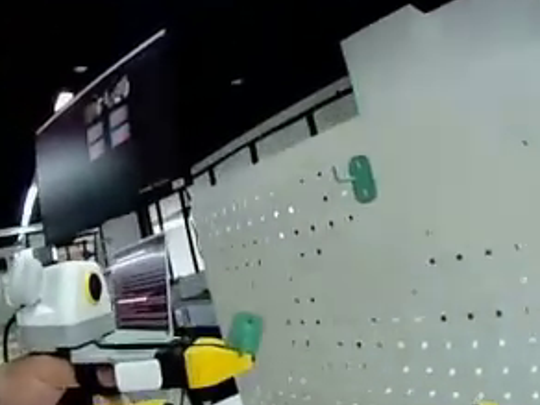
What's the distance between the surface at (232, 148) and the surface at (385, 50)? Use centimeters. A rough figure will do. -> 247
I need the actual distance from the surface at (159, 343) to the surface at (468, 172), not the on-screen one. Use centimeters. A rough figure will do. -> 28
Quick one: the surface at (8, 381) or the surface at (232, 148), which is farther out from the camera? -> surface at (232, 148)
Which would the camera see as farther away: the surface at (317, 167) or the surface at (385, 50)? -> surface at (385, 50)
